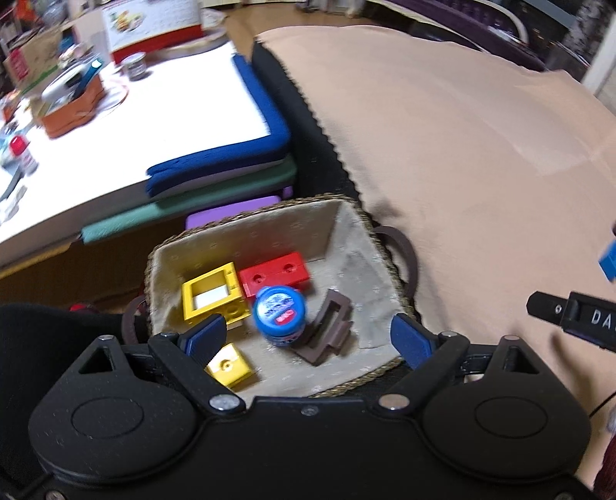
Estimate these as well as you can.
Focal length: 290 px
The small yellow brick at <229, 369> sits 268 mm from the camera.
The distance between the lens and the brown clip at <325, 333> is 308 mm.
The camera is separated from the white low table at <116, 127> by 398 mm.
